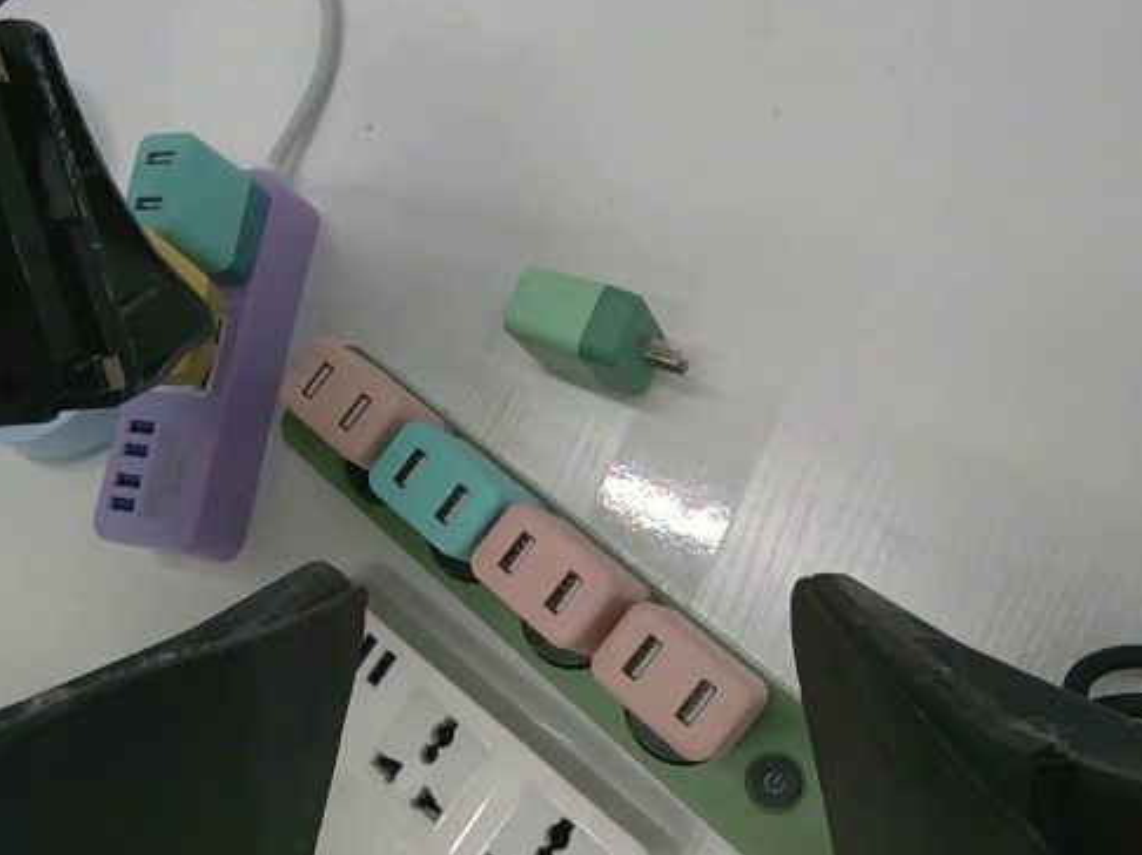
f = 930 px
- In terms of the image's left and right, which way does the teal plug at column 586, row 327 go to reach the yellow plug at column 205, row 290?
A) left
B) right
- A
- Tell me whether the teal plug at column 586, row 327 is left or right of the round blue socket in the image.
A) right
B) left
- A
- For reaching the round blue socket, does the yellow plug at column 205, row 290 go up or down in the picture?
A) down
B) up
- A
